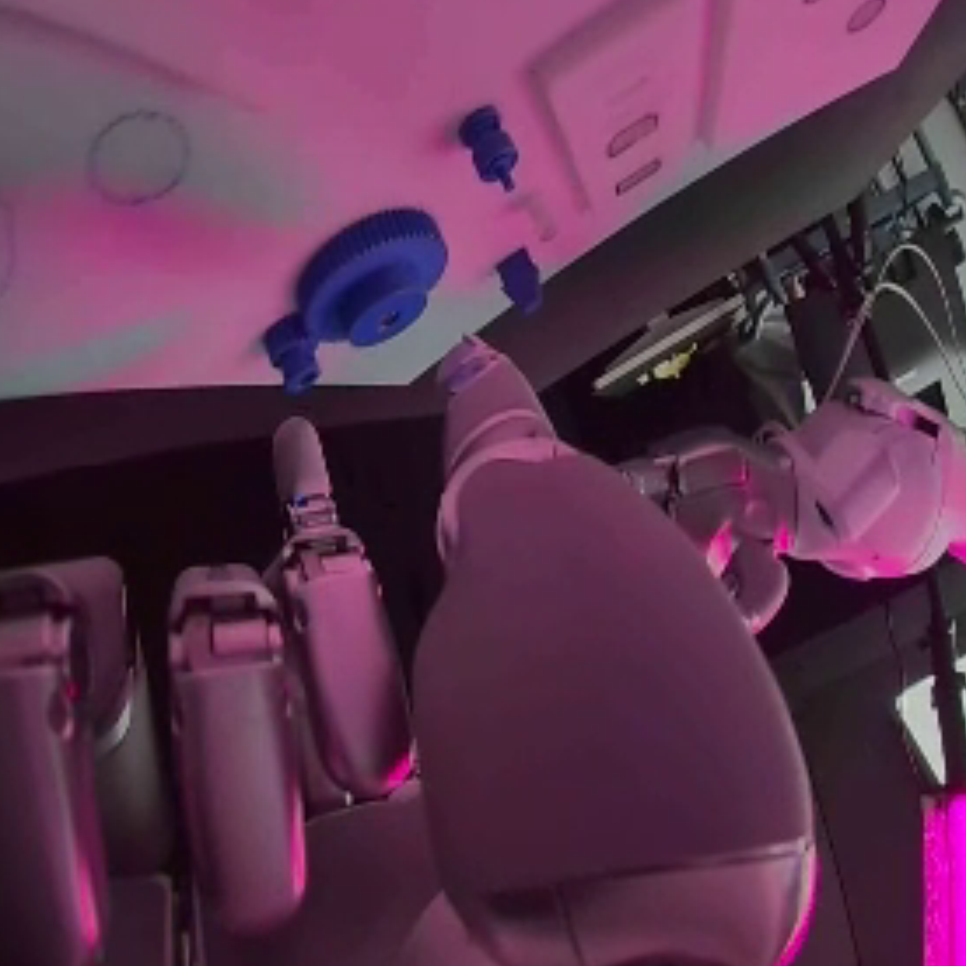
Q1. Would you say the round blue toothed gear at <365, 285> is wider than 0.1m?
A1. no

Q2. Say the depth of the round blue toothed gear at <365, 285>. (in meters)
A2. approx. 0.161m

